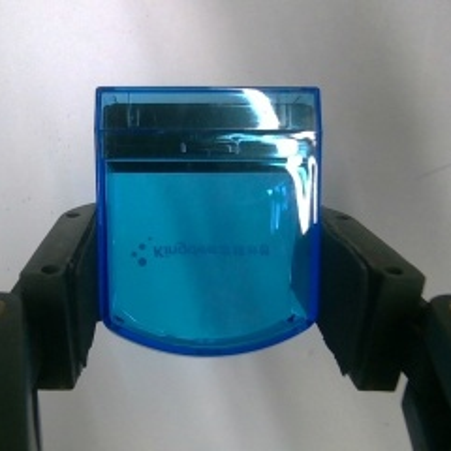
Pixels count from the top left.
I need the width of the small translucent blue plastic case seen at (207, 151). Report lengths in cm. It measures about 4.8 cm.
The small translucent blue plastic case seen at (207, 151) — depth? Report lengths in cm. 8.7 cm.
